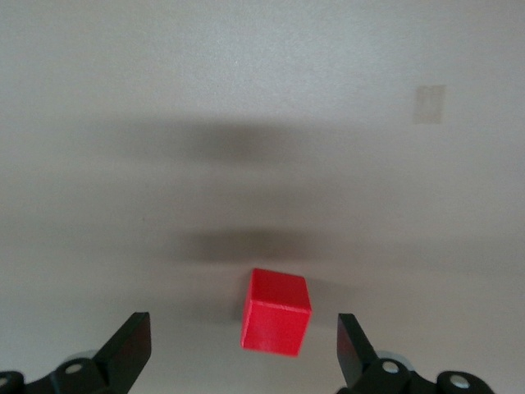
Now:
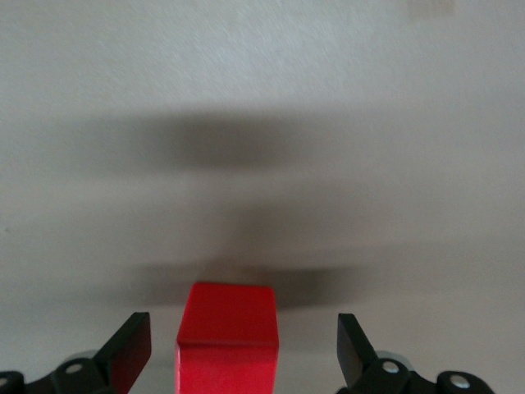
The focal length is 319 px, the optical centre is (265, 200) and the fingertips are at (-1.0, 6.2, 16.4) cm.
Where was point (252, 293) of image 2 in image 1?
[290, 276]
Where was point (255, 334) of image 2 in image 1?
[295, 303]
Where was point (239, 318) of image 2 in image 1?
[284, 291]
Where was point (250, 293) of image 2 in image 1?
[289, 276]
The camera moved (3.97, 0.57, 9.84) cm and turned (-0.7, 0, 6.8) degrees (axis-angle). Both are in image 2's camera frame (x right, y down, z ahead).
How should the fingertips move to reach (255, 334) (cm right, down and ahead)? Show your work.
In image 1: (295, 303)
Lens distortion: small
Corrected for the turn = (295, 303) rotated by (0.7, 0, -6.8) degrees = (307, 294)
Disparity in x = 307 - 255 = 52 px
Pixels from centre = 307 - 265 = 42 px
Depth = (focal length * move right - pixels from centre * move ahead) / disparity = (319 * 3.97 - 42 * 9.84) / 52 = (1266.43 - 413.28) / 52 = 853.15 / 52 = 16.4 cm
Right of the camera = (x - centre x) * depth / focal length = (255 - 265) * 16.4 / 319 = -0.5 cm
Down from the camera = (y - centre y) * depth / focal length = (334 - 200) * 16.4 / 319 = 6.9 cm
Offset = (right, down, depth) - fingertips = (-0.5, 6.9, 16.4) - (-1.0, 6.2, 16.4) = (0.5, 0.7, 0.0) cm
If I closed now, would that point be between the fingertips? yes
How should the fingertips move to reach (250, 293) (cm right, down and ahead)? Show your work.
In image 1: (289, 276)
Lens distortion: small
Corrected for the turn = (289, 276) rotated by (0.7, 0, -6.8) degrees = (298, 269)
Disparity in x = 298 - 250 = 48 px
Pixels from centre = 298 - 265 = 33 px
Depth = (focal length * move right - pixels from centre * move ahead) / disparity = (319 * 3.97 - 33 * 9.84) / 48 = (1266.43 - 324.72) / 48 = 941.71 / 48 = 19.6 cm
Right of the camera = (x - centre x) * depth / focal length = (250 - 265) * 19.6 / 319 = -0.9 cm
Down from the camera = (y - centre y) * depth / focal length = (293 - 200) * 19.6 / 319 = 5.7 cm
Offset = (right, down, depth) - fingertips = (-0.9, 5.7, 19.6) - (-1.0, 6.2, 16.4) = (0.1, -0.5, 3.2) cm
If I closed now, would that point be between the fingertips? no
